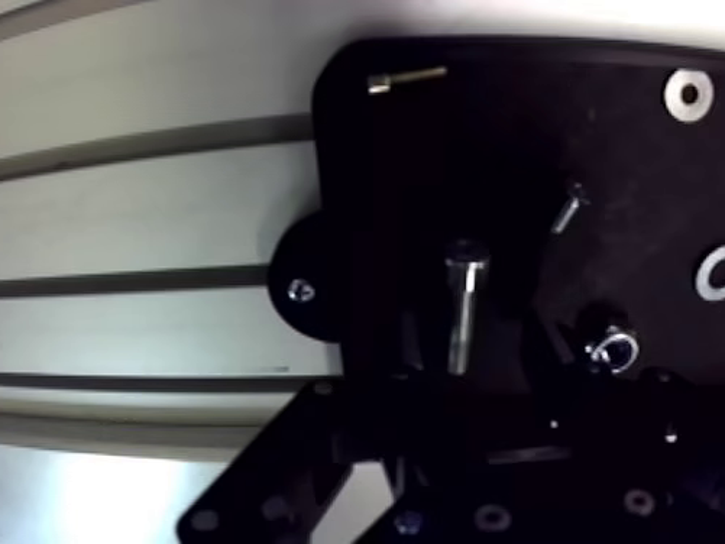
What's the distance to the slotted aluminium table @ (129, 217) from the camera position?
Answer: It's 0.177 m away.
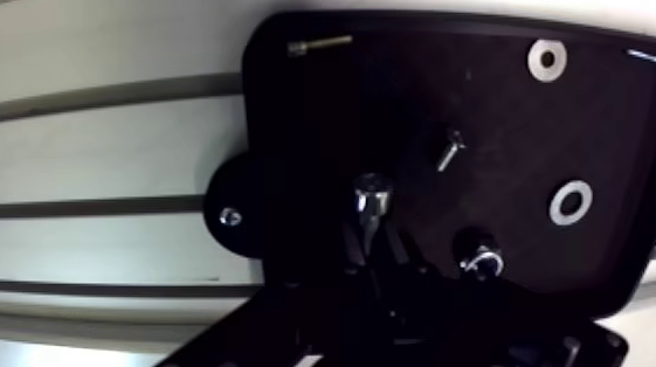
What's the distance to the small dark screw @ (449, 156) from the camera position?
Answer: It's 0.164 m away.
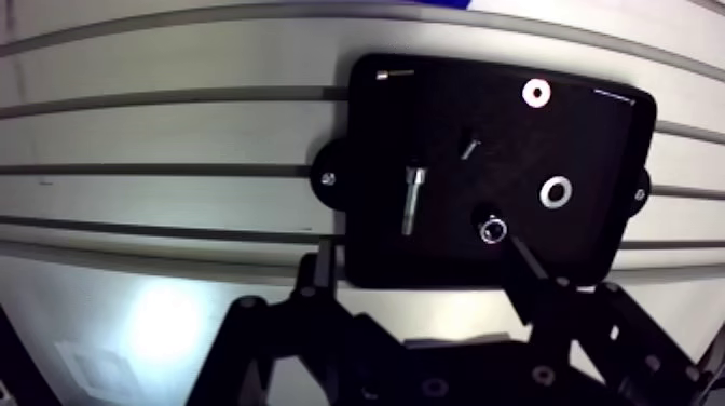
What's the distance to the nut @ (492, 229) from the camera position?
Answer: It's 0.261 m away.
